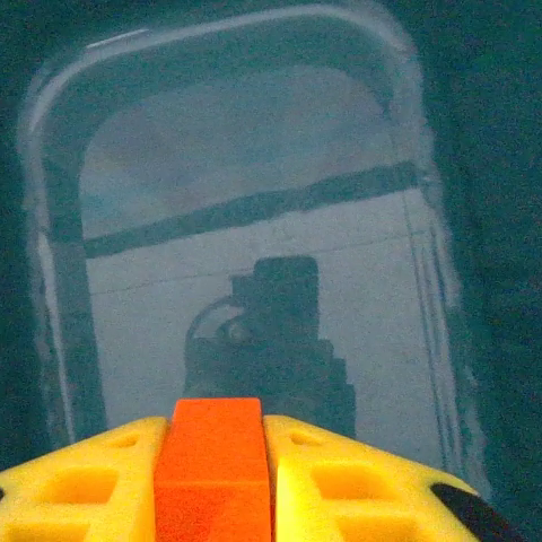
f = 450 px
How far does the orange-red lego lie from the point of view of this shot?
71 mm
